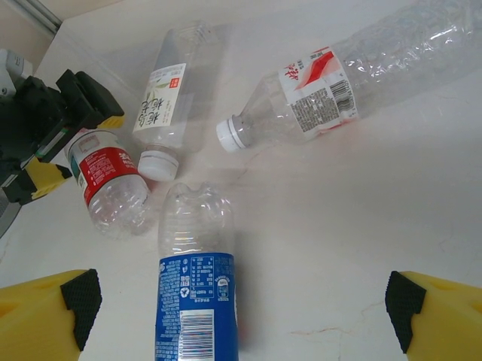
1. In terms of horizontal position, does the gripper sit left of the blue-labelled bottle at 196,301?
No.
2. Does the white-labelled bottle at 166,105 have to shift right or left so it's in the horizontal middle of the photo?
Right.
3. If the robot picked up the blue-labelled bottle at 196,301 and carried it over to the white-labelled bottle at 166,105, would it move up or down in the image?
Up.
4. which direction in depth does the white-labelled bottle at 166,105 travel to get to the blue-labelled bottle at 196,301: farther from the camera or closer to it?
Closer.
